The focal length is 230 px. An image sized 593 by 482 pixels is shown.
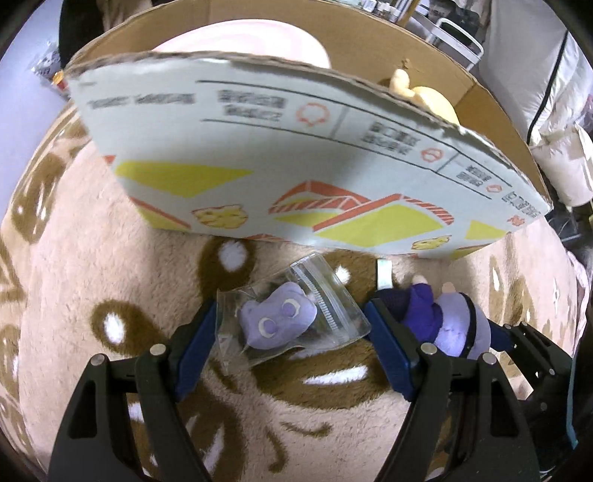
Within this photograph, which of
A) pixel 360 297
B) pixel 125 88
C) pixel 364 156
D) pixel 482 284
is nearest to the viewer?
pixel 125 88

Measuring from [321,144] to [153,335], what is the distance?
129 millimetres

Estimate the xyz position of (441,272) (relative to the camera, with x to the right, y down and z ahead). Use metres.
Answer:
(0.125, 0.027, 0.170)

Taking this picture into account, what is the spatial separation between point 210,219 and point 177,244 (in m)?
0.034

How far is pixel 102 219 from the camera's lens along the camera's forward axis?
0.379ft

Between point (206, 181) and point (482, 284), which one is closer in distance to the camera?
point (206, 181)

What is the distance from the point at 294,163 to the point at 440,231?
3.70 inches

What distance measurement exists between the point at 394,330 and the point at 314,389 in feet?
0.244

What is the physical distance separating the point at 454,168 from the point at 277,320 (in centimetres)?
9.6

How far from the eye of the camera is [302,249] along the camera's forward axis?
0.143 m

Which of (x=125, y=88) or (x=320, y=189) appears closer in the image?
(x=125, y=88)

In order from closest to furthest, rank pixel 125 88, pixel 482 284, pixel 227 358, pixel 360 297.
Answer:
pixel 125 88, pixel 227 358, pixel 360 297, pixel 482 284

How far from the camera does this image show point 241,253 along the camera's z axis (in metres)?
0.133

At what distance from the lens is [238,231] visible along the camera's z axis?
0.399ft

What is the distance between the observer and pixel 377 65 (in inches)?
5.44

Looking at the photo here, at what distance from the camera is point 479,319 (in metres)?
0.117

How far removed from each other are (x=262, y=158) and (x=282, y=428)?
15.0 cm

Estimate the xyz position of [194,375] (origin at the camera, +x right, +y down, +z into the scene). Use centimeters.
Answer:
(-3.9, 5.2, 7.2)

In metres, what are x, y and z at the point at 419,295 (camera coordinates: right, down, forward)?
(0.079, 0.035, 0.131)

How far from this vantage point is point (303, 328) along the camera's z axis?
0.345 ft

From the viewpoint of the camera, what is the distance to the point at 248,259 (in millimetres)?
134

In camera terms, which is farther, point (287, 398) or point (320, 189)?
point (287, 398)

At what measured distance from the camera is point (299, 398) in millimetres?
119
